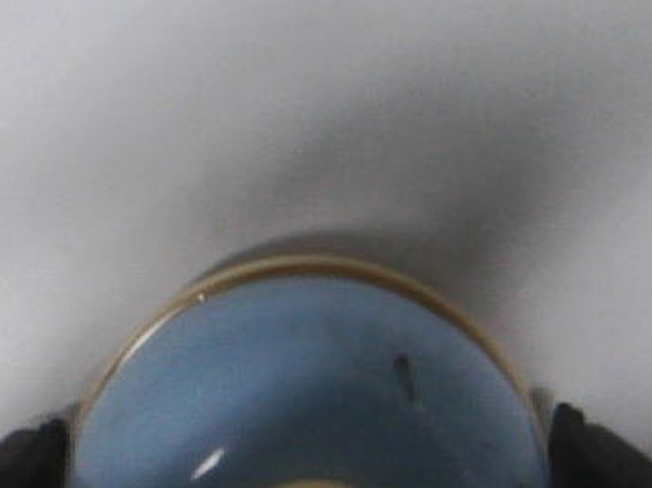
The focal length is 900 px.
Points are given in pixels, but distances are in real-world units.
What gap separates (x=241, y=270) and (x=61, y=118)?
34 millimetres

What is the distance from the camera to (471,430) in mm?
93

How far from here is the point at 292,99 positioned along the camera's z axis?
0.129m

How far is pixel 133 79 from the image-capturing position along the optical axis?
0.422ft

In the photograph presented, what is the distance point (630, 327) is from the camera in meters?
0.129

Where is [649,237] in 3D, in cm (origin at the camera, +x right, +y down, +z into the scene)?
(4.6, -0.1, 13.0)

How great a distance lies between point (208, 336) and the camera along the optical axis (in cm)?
9.5

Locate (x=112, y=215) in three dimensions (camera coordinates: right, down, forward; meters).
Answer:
(-0.030, -0.004, 0.128)

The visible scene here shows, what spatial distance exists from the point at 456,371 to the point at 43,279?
63 millimetres

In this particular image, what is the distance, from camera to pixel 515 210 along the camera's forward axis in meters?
0.130

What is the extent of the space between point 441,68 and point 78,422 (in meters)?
0.070

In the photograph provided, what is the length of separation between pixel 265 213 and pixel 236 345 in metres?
0.039

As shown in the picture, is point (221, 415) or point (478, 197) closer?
point (221, 415)

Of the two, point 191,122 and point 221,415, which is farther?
point 191,122

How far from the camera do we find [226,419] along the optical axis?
0.089 m

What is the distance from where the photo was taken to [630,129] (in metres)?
0.131

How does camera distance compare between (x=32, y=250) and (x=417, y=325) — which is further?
(x=32, y=250)

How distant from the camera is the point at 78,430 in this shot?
0.349 feet

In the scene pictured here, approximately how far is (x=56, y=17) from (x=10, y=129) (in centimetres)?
1.7

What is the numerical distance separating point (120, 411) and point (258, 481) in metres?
0.018

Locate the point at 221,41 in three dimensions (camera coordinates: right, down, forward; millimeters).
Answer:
(-15, -29, 129)
